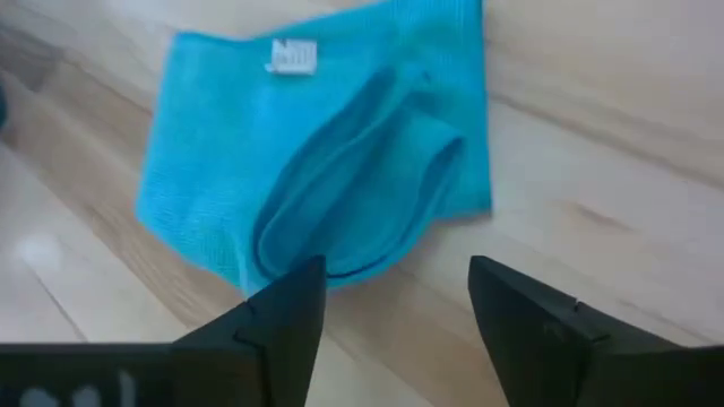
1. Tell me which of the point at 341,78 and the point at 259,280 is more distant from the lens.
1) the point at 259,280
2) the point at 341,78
2
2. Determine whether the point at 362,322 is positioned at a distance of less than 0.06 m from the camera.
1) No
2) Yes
1
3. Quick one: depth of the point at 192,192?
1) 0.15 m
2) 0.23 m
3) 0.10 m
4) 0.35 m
1
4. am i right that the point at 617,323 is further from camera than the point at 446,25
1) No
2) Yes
1
